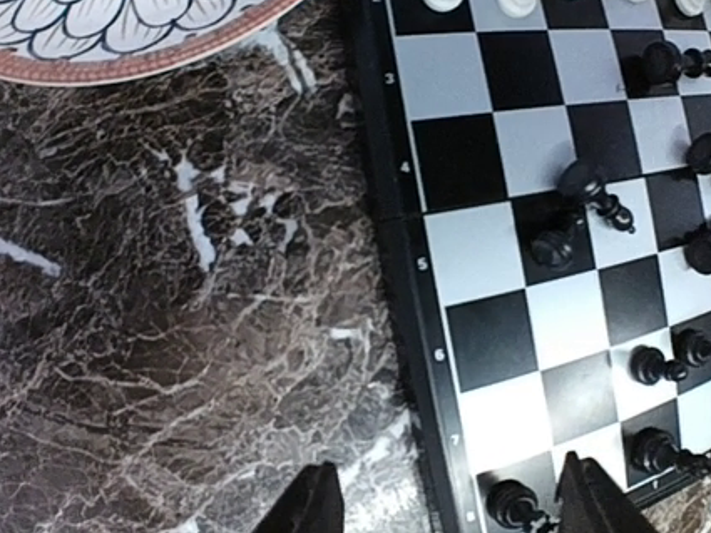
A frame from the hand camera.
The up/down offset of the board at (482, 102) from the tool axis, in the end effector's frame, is 30 mm up.
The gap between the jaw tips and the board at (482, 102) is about 143 mm.
